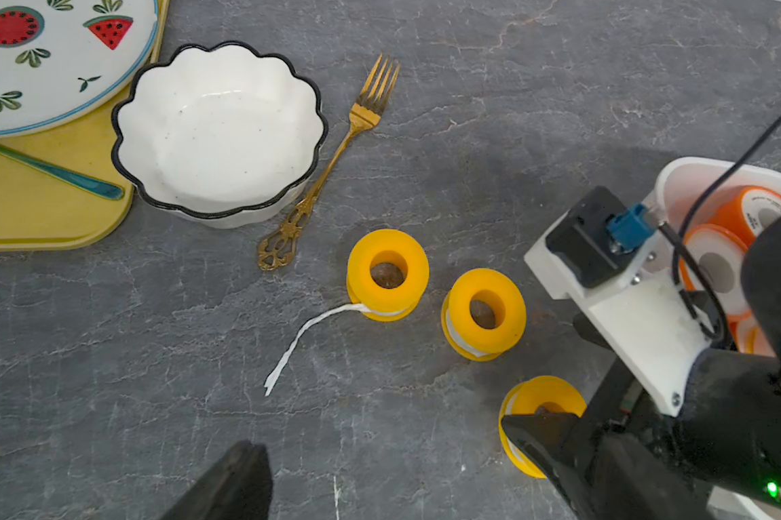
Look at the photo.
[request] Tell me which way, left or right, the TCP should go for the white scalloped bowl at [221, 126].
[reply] Left.
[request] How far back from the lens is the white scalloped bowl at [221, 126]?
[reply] Around 36.1 cm.
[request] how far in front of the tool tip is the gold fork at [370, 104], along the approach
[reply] Around 33.9 cm.
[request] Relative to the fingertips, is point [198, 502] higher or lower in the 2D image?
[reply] Lower.
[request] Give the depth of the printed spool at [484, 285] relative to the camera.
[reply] Around 33.1 cm.
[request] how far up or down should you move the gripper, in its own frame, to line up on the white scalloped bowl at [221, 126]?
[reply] Down by 2.6 cm.
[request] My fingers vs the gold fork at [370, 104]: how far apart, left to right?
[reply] Left by 5.5 cm.
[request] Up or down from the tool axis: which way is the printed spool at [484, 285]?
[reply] Down.
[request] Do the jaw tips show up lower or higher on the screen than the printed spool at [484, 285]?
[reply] Lower.
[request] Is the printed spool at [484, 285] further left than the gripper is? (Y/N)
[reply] N.
